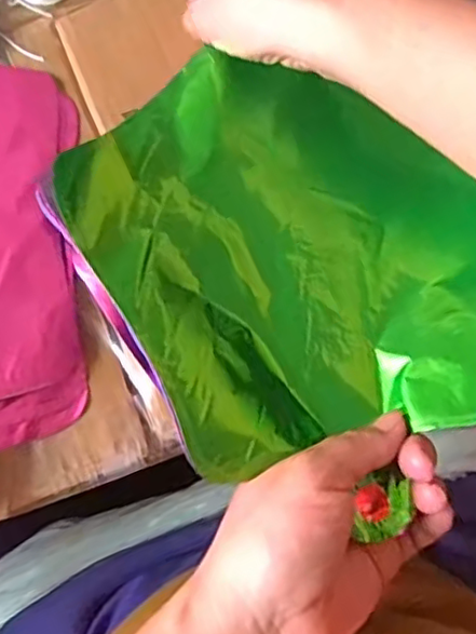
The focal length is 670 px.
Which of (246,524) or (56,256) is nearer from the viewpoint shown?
(246,524)

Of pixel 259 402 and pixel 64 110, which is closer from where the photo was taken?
pixel 259 402

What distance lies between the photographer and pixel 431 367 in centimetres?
31.4

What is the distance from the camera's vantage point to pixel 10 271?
31.4cm

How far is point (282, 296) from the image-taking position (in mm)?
329

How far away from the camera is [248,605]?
0.865 feet

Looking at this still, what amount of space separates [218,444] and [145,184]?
129mm

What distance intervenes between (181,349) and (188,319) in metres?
0.016

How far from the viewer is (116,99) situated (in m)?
0.351

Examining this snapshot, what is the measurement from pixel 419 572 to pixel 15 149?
12.42 inches

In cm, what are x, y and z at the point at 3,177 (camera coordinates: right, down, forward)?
(-11.7, -6.9, 32.5)

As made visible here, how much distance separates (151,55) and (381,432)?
231 millimetres

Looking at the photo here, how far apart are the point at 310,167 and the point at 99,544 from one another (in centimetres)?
29.2

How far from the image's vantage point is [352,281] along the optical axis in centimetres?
34.1

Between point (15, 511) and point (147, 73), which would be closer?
point (15, 511)

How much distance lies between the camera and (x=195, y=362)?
0.986 ft

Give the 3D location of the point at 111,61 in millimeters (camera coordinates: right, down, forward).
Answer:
(-69, -140, 357)

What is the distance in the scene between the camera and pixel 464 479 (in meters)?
0.518

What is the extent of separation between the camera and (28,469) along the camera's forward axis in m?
0.300

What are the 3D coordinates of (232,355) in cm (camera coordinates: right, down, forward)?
(-0.3, 1.7, 31.0)

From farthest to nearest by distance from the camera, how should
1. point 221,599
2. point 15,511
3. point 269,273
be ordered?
point 269,273 > point 15,511 > point 221,599

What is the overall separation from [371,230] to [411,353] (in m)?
0.067

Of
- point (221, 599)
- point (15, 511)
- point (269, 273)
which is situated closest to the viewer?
point (221, 599)
